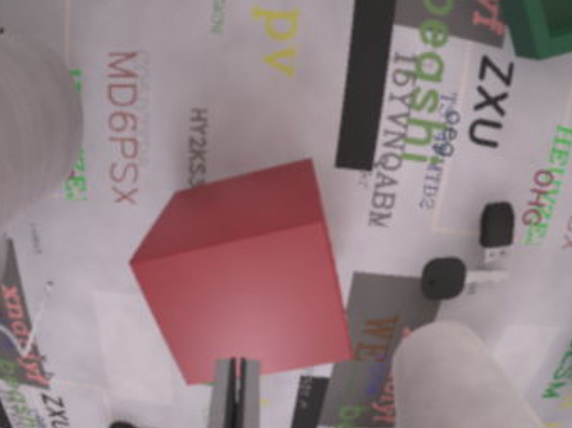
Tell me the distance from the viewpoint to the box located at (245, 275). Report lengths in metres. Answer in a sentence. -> Seen from the camera, the box located at (245, 275) lies at a depth of 0.137 m.
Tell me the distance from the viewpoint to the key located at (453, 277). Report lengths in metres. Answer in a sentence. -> Seen from the camera, the key located at (453, 277) lies at a depth of 0.213 m.
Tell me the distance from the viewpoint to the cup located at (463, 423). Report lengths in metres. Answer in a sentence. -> Seen from the camera, the cup located at (463, 423) lies at a depth of 0.153 m.
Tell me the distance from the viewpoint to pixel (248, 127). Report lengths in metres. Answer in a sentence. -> Seen from the camera, pixel (248, 127) lies at a depth of 0.188 m.
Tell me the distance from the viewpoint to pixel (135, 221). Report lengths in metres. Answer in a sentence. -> Seen from the camera, pixel (135, 221) lies at a depth of 0.206 m.
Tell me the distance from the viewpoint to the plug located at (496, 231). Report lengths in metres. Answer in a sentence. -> Seen from the camera, the plug located at (496, 231) lies at a depth of 0.197 m.
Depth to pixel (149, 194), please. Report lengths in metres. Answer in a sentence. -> The camera's distance to pixel (149, 194) comes out to 0.200 m.
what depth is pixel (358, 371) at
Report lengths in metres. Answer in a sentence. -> In this image, the depth of pixel (358, 371) is roughly 0.242 m.
